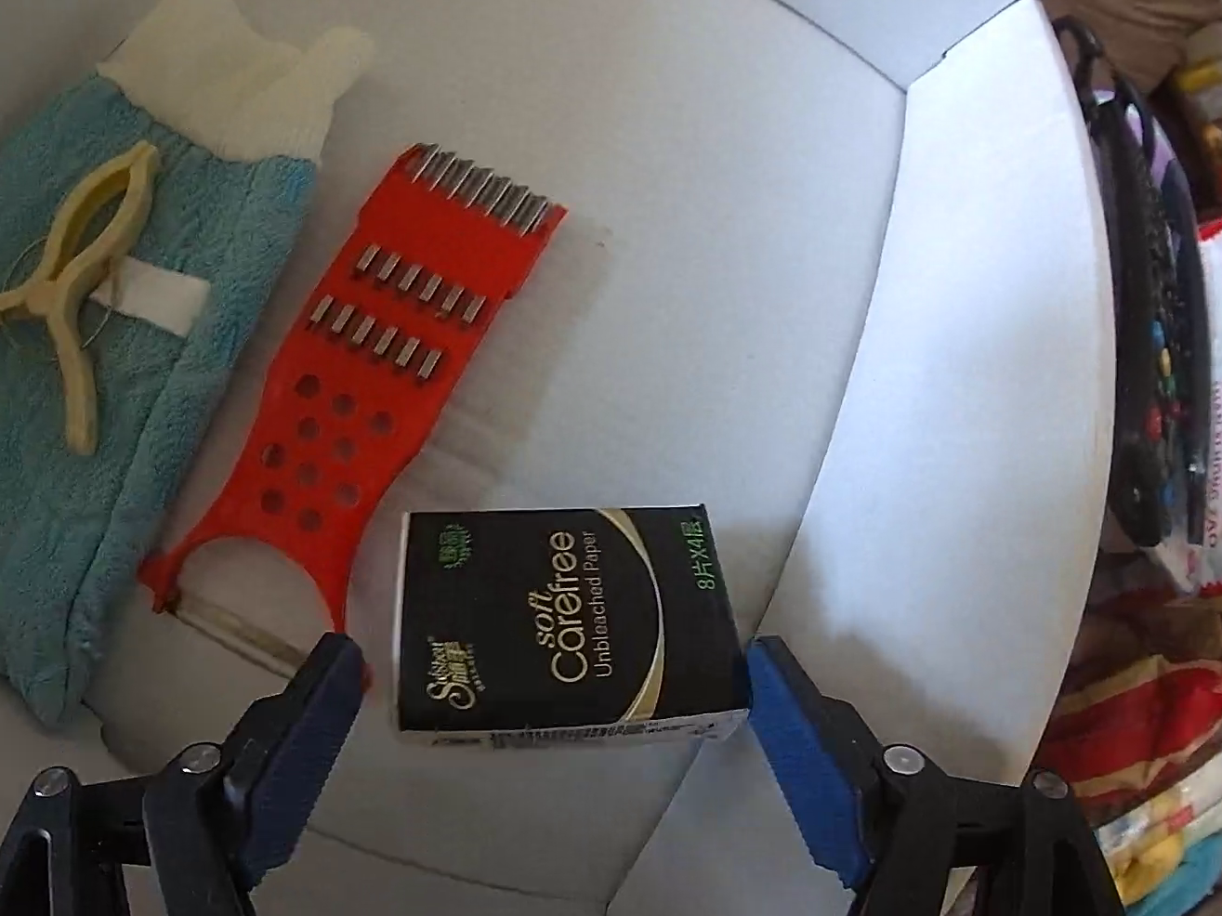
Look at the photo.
open gripper how much for the black box at (541,626) (centimetres)? Answer in JSON.
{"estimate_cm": 6.5}
At what distance from the camera does the black box at (541,626) appear (centimetres)? Answer in JSON.
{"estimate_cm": 10.5}
